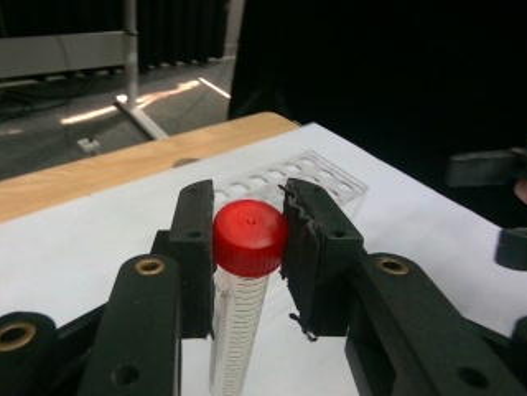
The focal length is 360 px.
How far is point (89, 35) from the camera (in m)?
1.557
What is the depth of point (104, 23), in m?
1.944
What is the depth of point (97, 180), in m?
0.451
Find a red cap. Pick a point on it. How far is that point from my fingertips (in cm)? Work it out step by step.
Where the fingertips would meet: pixel (246, 222), depth: about 11.4 cm
Red cap: pixel (251, 231), depth: about 8.9 cm
Ahead = object depth - fingertip depth = 8.9 - 11.4 = -2.5 cm
Right of the fingertips: about -0.1 cm
Down from the fingertips: about 0.1 cm
Straight-line distance = sqrt(ahead^2 + right^2 + down^2) = sqrt((-2.5)^2 + (-0.1)^2 + 0.1^2) = 2.5 cm
